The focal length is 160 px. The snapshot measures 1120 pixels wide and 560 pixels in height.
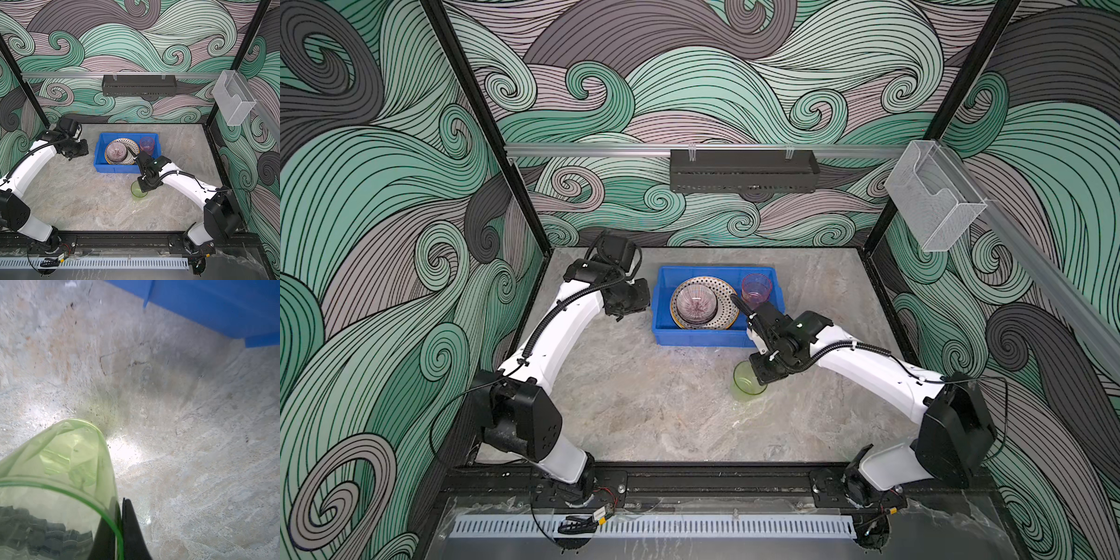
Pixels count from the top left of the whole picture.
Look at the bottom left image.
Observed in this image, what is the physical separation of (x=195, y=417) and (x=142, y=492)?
110mm

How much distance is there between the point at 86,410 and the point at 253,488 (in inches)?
8.72

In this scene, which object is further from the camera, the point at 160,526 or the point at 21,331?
the point at 160,526

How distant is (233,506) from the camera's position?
0.733 feet

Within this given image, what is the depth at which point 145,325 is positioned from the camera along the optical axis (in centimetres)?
15.6

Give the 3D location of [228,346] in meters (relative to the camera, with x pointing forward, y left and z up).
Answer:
(0.168, -0.085, 0.067)

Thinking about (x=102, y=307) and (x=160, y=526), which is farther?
(x=160, y=526)

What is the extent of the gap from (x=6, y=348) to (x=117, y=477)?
0.626ft

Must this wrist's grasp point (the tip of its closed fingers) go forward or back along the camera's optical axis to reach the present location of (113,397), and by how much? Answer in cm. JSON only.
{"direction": "forward", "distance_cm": 8.0}

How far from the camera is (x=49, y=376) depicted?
16.3 centimetres

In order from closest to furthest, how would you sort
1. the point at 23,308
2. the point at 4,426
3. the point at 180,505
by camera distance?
the point at 23,308
the point at 4,426
the point at 180,505

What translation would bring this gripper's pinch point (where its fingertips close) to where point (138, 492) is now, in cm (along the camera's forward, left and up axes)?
(11.7, -1.1, -4.0)

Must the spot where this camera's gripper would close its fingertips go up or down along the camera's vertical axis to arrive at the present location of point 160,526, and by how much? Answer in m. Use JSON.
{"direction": "down", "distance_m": 0.089}

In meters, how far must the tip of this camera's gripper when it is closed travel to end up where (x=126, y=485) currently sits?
0.117

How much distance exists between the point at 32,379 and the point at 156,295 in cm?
14.7

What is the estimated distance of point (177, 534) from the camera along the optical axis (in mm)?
233

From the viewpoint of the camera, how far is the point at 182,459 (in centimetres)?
20.1

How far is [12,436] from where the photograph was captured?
0.179m

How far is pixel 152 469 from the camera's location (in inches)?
7.97

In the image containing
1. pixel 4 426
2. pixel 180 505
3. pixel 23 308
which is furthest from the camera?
pixel 180 505

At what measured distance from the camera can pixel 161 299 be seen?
13.5 cm

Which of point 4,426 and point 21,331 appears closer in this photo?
point 21,331

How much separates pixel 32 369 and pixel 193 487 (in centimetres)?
23.3

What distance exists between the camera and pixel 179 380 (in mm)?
174

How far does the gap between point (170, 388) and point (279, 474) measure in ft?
0.536

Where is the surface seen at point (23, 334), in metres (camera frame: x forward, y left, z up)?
(0.149, 0.122, 0.085)

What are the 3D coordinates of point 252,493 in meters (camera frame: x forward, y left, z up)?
(0.219, -0.136, -0.085)
